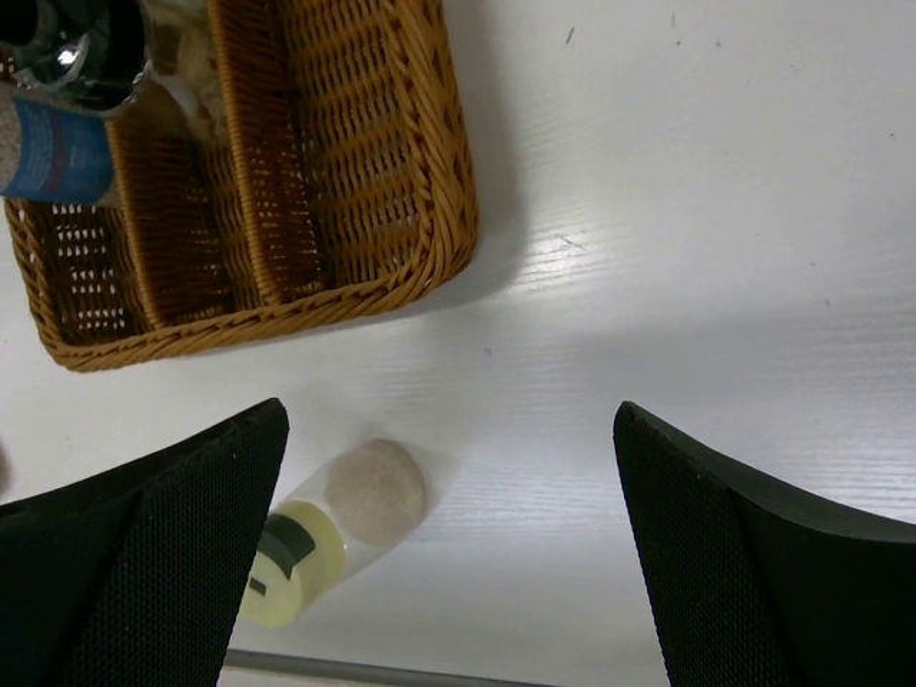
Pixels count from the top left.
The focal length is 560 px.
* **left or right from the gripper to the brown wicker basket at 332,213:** left
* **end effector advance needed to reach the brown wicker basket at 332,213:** 178 millimetres
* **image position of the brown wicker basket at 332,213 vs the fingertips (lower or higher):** higher
